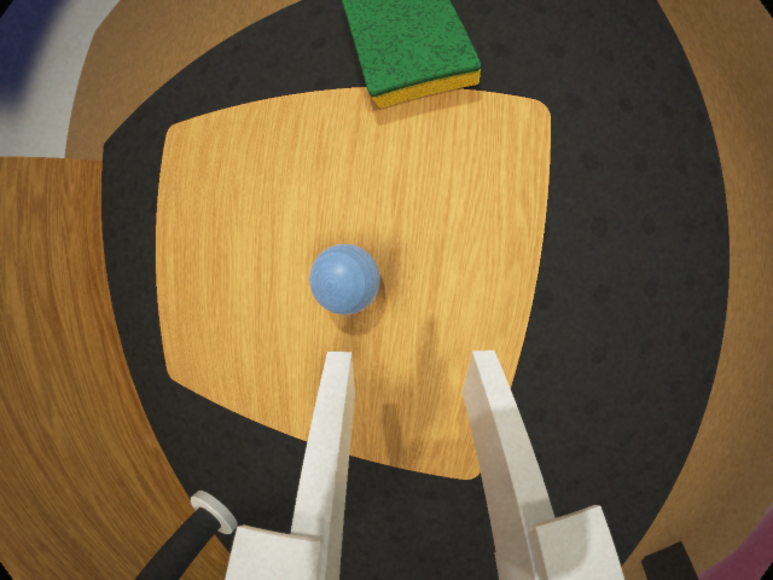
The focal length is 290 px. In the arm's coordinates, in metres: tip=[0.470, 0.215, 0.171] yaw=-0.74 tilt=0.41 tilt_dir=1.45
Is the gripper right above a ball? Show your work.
Ball: pixel (344, 279)
Where the gripper would land: (432, 314)
Offset right in the picture ≈ -0.044 m
Offset up in the picture ≈ 0.027 m
Picture right, in the arm's axes = (cos(yaw), sin(yaw)) = (cos(-0.74), sin(-0.74)) = (0.738, -0.674)
Picture up, in the arm's axes = (-sin(yaw), cos(yaw)) = (0.674, 0.738)
Move = offset right × picture right + offset up × picture up = -0.044 × (0.738, -0.674) + 0.027 × (0.674, 0.738) = (-0.014, 0.050) m
Target = tip + move = (0.470, 0.215) + (-0.014, 0.050) = (0.456, 0.265) m
Distance to move = √((-0.014)² + 0.050²) = 0.052 m
Lined up (within 0.02 m)? 0.052 ≥ 0.02, so no
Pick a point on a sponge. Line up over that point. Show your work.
Sponge: pixel (411, 48)
Where the gripper would land: (432, 314)
Offset right in the picture ≈ -0.011 m
Offset up in the picture ≈ 0.173 m
Picture right, in the arm's axes = (cos(yaw), sin(yaw)) = (cos(-0.74), sin(-0.74)) = (0.738, -0.674)
Picture up, in the arm's axes = (-sin(yaw), cos(yaw)) = (0.674, 0.738)
Move = offset right × picture right + offset up × picture up = -0.011 × (0.738, -0.674) + 0.173 × (0.674, 0.738) = (0.108, 0.135) m
Target = tip + move = (0.470, 0.215) + (0.108, 0.135) = (0.578, 0.350) m
Distance to move = √(0.108² + 0.135²) = 0.173 m
Lined up before moving (within 0.02 m)? 0.173 ≥ 0.02, so no
